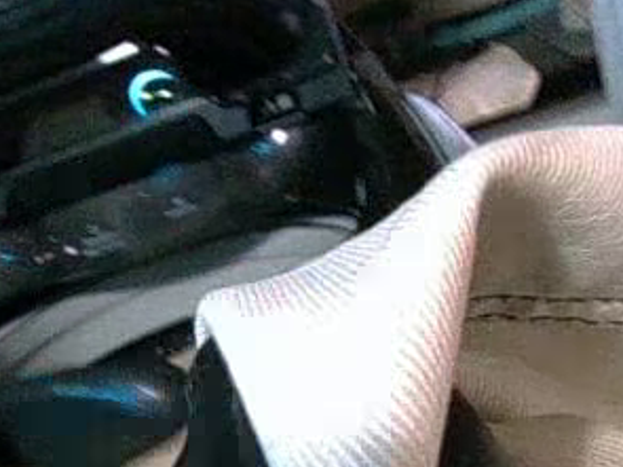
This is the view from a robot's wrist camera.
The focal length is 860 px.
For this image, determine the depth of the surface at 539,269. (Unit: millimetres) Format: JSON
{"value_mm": 91}
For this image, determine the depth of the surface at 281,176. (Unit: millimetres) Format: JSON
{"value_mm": 762}
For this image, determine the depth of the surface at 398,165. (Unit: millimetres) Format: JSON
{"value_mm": 634}
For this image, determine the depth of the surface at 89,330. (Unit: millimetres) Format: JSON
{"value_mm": 830}
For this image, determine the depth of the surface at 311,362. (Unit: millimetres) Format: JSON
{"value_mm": 68}
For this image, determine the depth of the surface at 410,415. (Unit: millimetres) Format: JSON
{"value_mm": 64}
